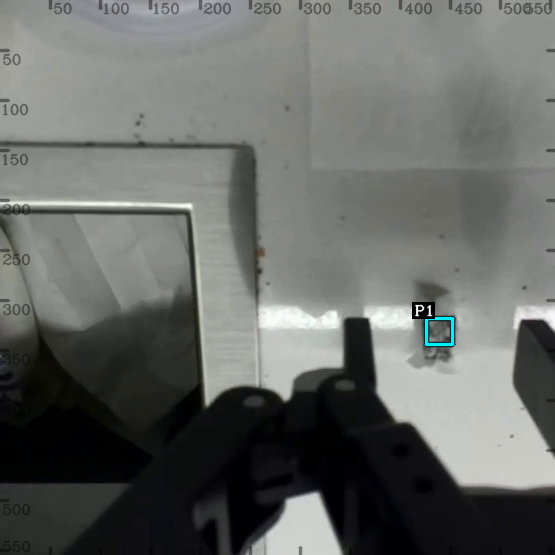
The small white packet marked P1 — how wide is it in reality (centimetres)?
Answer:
In reality, the small white packet marked P1 is 1.4 cm wide.
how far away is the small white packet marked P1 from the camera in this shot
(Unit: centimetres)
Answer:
The range from the camera to the small white packet marked P1 is 18.1 cm.
